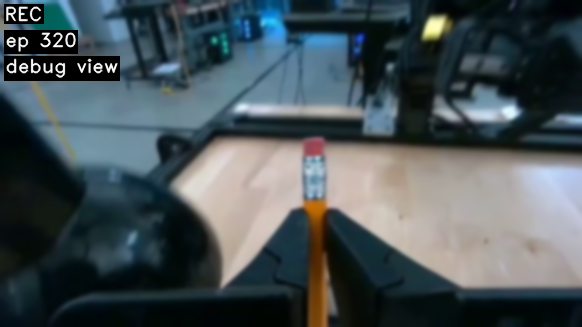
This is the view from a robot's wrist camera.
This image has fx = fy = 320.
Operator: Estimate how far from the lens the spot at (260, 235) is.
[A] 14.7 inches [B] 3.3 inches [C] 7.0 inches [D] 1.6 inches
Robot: A
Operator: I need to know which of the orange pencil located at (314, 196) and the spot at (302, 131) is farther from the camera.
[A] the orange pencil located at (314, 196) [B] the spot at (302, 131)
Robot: B
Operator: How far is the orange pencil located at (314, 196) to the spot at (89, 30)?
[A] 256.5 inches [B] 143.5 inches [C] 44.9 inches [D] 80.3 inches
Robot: A
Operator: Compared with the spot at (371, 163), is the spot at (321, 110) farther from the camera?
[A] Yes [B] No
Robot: A
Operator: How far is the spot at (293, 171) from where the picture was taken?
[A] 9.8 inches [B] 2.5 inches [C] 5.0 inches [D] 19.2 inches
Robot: D
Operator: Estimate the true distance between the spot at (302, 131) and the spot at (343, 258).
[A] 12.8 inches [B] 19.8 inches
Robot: B
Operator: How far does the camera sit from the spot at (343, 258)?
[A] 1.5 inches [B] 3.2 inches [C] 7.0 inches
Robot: B
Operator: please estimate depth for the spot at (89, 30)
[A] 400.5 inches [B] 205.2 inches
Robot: B
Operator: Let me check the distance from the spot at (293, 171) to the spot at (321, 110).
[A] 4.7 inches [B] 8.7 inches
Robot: B
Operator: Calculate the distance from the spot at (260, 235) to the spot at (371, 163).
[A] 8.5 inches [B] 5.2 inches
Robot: A
